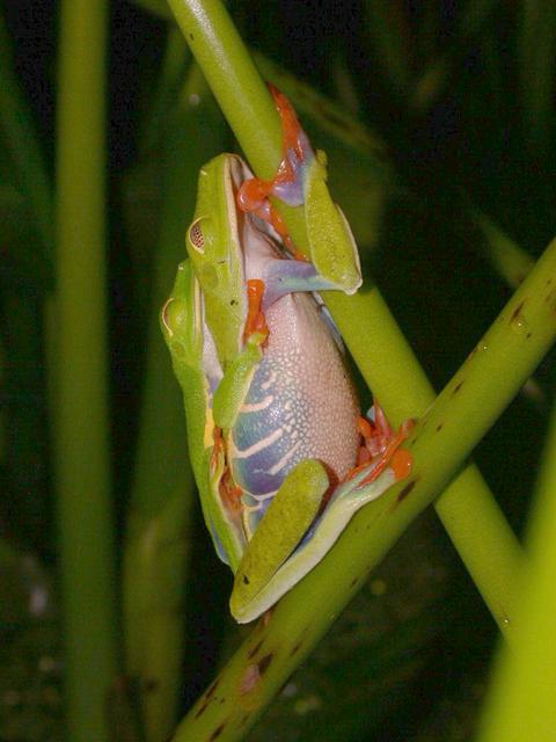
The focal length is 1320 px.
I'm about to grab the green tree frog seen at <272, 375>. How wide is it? about 2.7 centimeters
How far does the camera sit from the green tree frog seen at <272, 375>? about 21.3 centimeters
